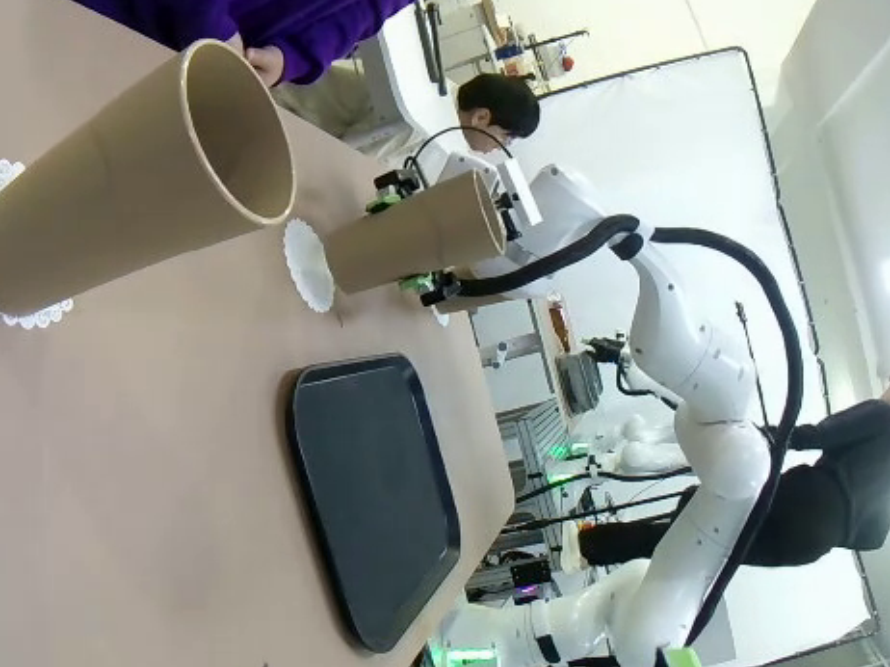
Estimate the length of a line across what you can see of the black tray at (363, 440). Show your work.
Real span ≈ 26.4 cm
Edge pixels: (341, 363), (413, 619)
Span in pixels = √((413 − 341)² + (619 − 363)²) = 266 px
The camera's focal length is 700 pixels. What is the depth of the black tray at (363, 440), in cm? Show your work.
Distance from the camera = focal length × real span ÷ span in pixels = 700 × 26.4 ÷ 266 = 69.5 cm
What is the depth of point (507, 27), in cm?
351.6
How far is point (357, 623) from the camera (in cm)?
56.3
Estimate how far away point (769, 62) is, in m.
3.616
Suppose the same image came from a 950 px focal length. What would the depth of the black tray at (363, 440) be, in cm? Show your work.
Distance from the camera = focal length × real span ÷ span in pixels = 950 × 26.4 ÷ 266 = 94.3 cm
